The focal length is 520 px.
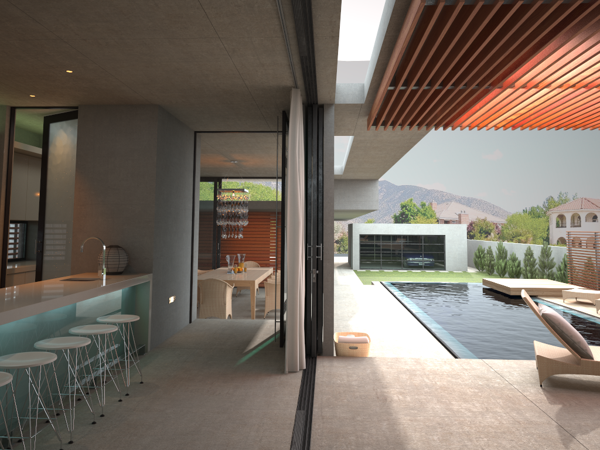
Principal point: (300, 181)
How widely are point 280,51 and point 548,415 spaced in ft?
12.0

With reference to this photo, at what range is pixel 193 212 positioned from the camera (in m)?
8.01

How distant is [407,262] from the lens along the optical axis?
102 feet

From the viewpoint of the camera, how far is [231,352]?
6.04 meters

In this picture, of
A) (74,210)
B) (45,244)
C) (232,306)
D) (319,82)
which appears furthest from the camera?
(232,306)

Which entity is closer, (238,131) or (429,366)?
(429,366)

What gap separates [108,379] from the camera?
194 inches

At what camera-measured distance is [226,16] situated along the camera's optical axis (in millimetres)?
3687

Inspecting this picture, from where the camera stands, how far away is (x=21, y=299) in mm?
3911

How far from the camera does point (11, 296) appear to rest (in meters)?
4.04

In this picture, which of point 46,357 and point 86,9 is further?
point 86,9

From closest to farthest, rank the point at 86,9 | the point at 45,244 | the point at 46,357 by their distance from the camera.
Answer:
the point at 46,357 < the point at 86,9 < the point at 45,244

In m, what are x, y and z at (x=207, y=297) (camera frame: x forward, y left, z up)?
(9.08, 1.63, -2.03)

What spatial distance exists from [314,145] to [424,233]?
26333 mm

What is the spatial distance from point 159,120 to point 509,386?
4.83m

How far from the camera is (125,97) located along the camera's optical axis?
6.03m

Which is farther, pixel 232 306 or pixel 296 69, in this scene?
pixel 232 306

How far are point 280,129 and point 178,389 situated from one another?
4.30m

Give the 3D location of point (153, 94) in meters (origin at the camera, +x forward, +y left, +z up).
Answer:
(5.86, 1.66, 0.99)

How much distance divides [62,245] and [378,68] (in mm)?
4568

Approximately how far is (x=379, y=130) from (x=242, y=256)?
44.4 metres

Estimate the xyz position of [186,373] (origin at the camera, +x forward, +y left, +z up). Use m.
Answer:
(5.15, 1.13, -1.91)

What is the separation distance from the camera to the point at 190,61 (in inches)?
185
